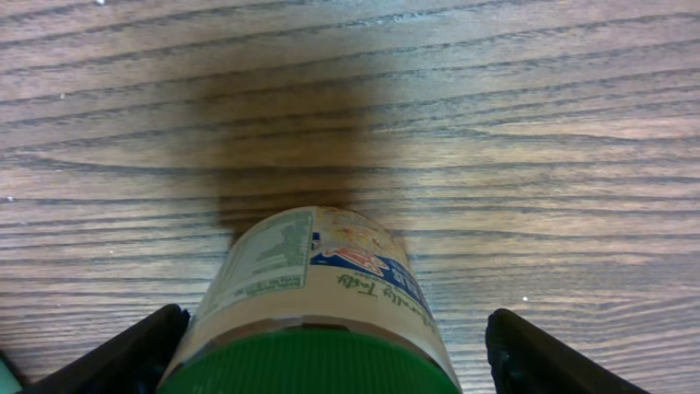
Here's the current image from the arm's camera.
how far away is the spot at pixel 187,36 from the camera in this shot
About 10.1 cm
I want to know how far the spot at pixel 445,138 is from the camera.
About 11.5 cm
Estimate the distance between the camera and the spot at pixel 563,32.
About 10.6 cm
How far from the spot at pixel 461,367 is the spot at pixel 563,32?
About 12.9 cm
From where this photo was taken, how far away is the spot at pixel 461,367?
About 14.8 cm
Give the depth of the spot at pixel 54,72 relative to the camera.
About 10.2 cm
